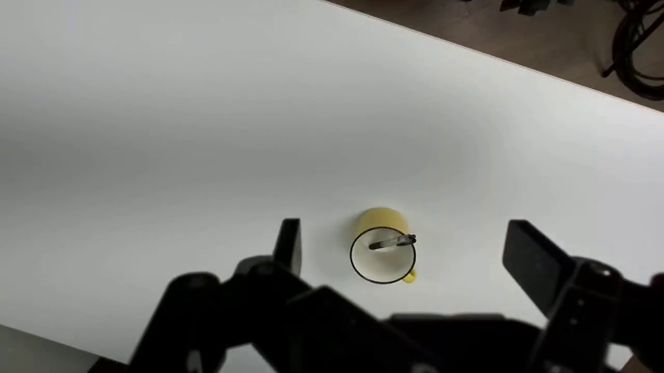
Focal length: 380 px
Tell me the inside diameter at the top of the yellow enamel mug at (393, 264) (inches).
3
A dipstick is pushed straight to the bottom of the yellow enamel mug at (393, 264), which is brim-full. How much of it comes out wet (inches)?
3
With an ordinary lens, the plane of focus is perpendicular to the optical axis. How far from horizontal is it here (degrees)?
23
